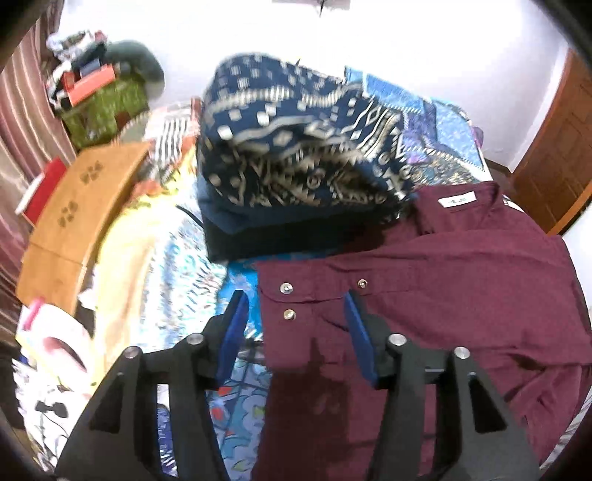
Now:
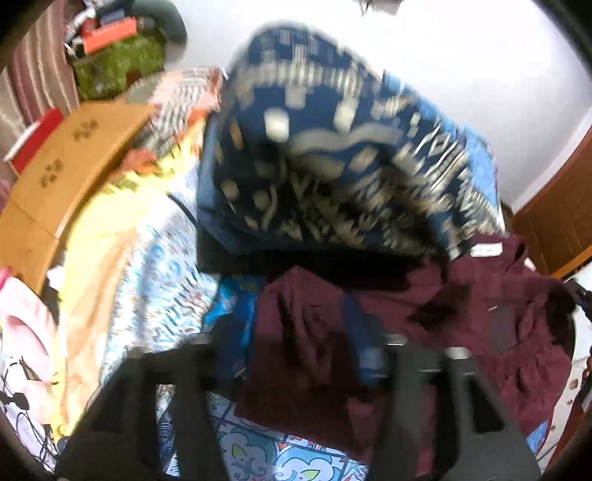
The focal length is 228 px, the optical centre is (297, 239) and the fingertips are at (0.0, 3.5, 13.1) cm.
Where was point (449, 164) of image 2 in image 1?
[383, 127]
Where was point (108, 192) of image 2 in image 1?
[127, 214]
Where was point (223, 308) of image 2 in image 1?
[232, 283]
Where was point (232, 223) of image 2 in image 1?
[223, 205]
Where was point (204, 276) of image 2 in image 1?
[215, 265]
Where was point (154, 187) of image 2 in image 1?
[164, 201]
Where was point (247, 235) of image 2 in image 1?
[237, 215]
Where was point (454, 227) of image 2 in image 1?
[395, 174]
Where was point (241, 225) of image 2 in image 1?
[228, 205]
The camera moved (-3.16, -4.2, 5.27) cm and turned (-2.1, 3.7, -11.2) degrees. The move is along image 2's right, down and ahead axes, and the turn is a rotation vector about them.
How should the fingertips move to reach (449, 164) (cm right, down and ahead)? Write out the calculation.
Match in image 1: (383, 127)
Lens distortion: too large to triangulate
Depth by eye ≈ 15.1 cm
Right of the camera ≈ 12.7 cm
Down from the camera ≈ -6.2 cm
Offset = (right, down, depth) - fingertips = (12.7, -6.2, 15.1) - (0.0, 3.5, 13.1) = (12.7, -9.7, 2.0) cm
Between the fingers? no
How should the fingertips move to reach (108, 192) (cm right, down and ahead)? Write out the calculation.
Match in image 1: (127, 214)
Lens distortion: too large to triangulate
Depth by eye ≈ 18.8 cm
Right of the camera ≈ -21.3 cm
Down from the camera ≈ -5.3 cm
Offset = (right, down, depth) - fingertips = (-21.3, -5.3, 18.8) - (0.0, 3.5, 13.1) = (-21.3, -8.8, 5.7) cm
Between the fingers? no
